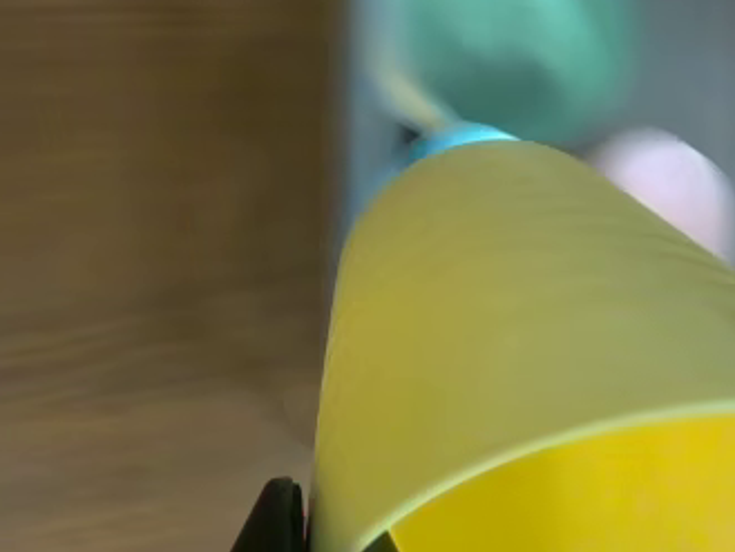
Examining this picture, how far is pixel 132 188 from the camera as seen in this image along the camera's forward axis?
1.120ft

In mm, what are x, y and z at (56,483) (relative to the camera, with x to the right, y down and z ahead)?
(-147, 98, 335)

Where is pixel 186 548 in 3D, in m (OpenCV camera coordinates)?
(-0.089, 0.134, 0.354)

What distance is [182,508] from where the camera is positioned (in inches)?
13.90

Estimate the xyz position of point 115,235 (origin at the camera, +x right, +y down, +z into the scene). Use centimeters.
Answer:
(-12.1, -1.9, 34.0)

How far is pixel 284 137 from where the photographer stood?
14.31 inches

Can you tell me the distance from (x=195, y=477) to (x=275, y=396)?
0.055 meters

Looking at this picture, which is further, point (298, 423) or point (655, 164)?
point (298, 423)

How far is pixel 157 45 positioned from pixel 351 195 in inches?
4.75

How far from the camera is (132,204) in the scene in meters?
0.342

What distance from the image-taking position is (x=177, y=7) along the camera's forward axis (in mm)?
346

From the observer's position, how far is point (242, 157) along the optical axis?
357mm

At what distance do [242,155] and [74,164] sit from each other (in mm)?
80

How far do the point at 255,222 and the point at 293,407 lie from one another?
0.096 metres

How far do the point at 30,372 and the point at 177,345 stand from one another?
69mm

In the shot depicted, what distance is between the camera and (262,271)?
0.362m

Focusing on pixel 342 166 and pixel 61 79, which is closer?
pixel 61 79

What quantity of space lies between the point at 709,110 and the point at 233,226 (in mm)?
291

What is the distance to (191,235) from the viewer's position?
0.350 metres

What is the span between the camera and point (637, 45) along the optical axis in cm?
42.4

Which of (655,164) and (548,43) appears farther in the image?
(548,43)
